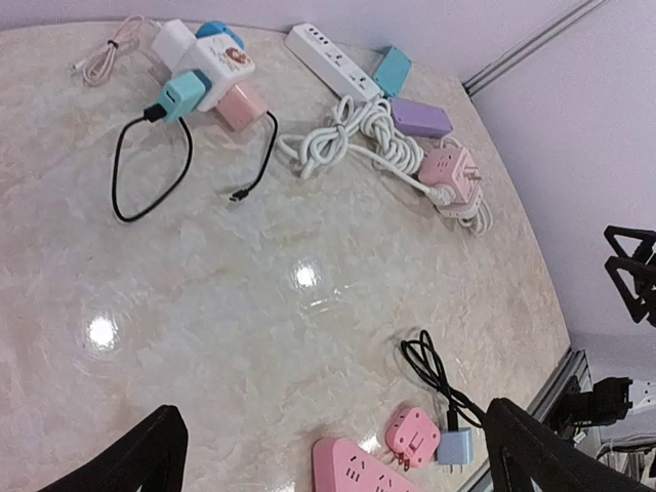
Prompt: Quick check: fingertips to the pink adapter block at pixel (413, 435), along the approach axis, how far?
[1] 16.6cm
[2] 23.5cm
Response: [1]

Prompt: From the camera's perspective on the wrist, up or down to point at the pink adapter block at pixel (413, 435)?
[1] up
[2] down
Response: [2]

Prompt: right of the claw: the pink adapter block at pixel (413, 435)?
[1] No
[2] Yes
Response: [2]

